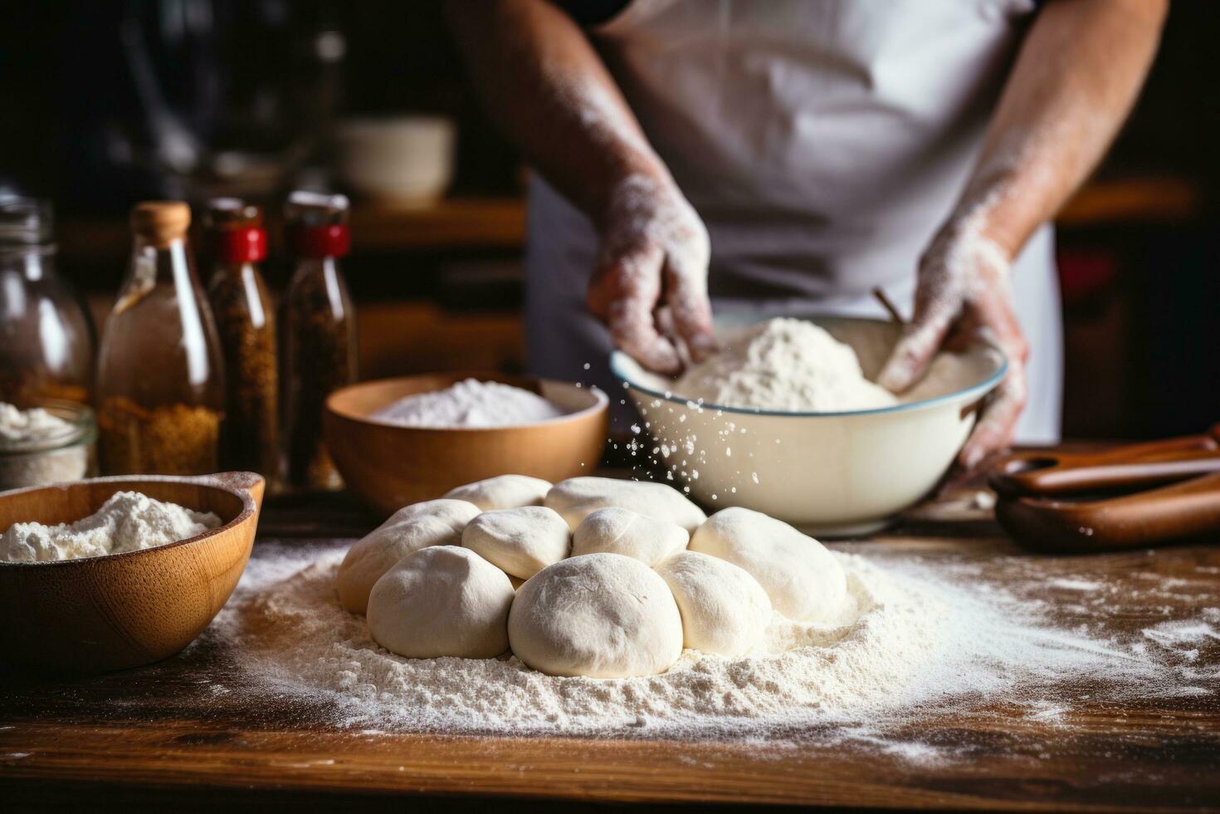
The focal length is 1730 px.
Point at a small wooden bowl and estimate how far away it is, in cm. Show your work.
Pixel: (456, 450)
Opposite edges: (329, 448), (605, 431)
Apparent size = √((605 − 329)² + (448 − 431)²) = 277 px
Physical size ≈ 17.5 cm
Distance from the camera = focal length × physical size / apparent size = 1730 × 17.5 / 277 = 109.3 cm
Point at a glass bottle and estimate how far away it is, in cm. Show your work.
Pixel: (316, 333)
Opposite edges: (309, 487), (319, 194)
Apparent size = √((319 − 309)² + (487 − 194)²) = 293 px
Physical size ≈ 20.0 cm
Distance from the camera = focal length × physical size / apparent size = 1730 × 20.0 / 293 = 118.1 cm
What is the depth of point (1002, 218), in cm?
125.1
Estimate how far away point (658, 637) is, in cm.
89.9
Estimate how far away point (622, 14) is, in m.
1.41
